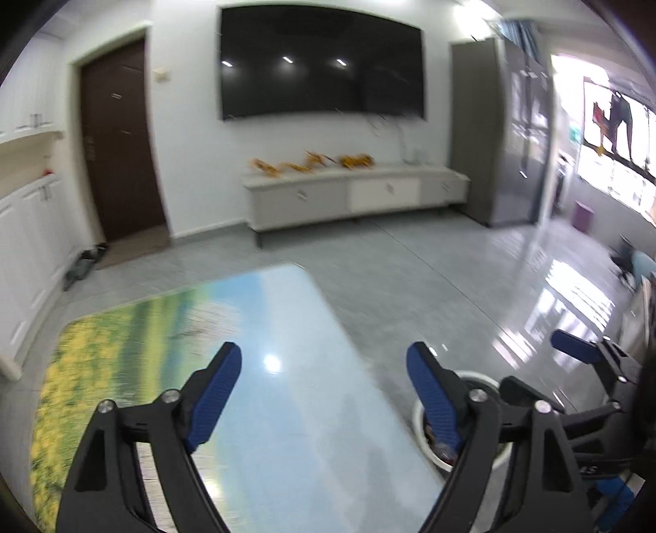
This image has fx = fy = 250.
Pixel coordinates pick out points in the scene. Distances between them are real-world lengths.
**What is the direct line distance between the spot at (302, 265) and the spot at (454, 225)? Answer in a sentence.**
The actual distance between the spot at (302, 265) and the spot at (454, 225) is close to 136 cm.

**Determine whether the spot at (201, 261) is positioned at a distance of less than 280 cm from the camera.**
yes

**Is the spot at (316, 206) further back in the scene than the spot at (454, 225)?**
no

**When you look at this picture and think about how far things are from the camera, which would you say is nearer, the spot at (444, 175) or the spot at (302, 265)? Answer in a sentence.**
The nearer to the camera, of the spot at (444, 175) and the spot at (302, 265), is the spot at (302, 265).

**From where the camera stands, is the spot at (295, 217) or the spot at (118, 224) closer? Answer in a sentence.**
Looking at the spot at (295, 217) and the spot at (118, 224), what sits nearer the lens is the spot at (295, 217).

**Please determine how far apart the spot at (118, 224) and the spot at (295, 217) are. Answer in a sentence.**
The distance from the spot at (118, 224) to the spot at (295, 217) is 185 cm.

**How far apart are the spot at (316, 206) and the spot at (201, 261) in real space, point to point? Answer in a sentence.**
Measured in 3D, the distance from the spot at (316, 206) to the spot at (201, 261) is 82 cm.

